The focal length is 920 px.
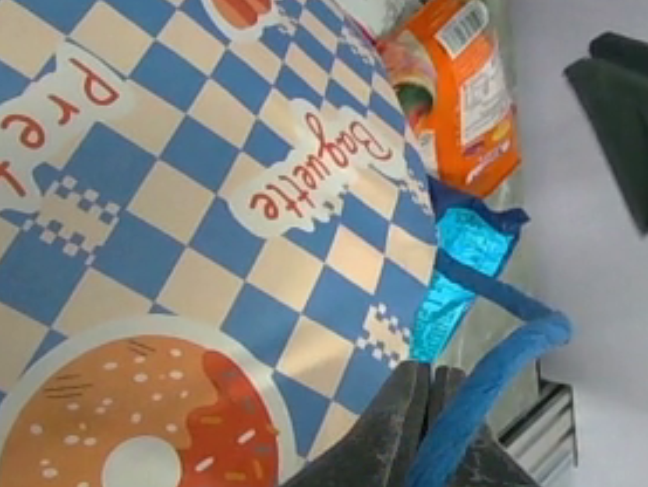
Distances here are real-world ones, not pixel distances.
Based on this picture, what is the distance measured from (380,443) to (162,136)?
0.094 m

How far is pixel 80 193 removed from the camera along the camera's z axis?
6.66 inches

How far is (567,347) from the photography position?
0.880 metres

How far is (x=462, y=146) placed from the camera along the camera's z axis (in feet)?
1.854

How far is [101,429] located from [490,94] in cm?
43.8

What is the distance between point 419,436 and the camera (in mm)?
109

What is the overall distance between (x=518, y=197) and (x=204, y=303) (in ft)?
2.170

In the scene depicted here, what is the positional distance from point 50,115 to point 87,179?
1.3cm

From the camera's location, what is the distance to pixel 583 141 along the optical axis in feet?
2.613

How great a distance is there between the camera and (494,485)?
90 mm

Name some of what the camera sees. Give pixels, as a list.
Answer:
- thin blue cord handle (497, 359)

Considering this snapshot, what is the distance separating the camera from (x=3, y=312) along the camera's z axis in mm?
156

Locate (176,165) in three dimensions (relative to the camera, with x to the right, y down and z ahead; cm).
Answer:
(-2.7, -1.5, 18.0)

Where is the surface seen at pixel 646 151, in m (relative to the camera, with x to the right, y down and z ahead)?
(0.139, -0.040, 0.382)

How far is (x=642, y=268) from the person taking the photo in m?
0.796
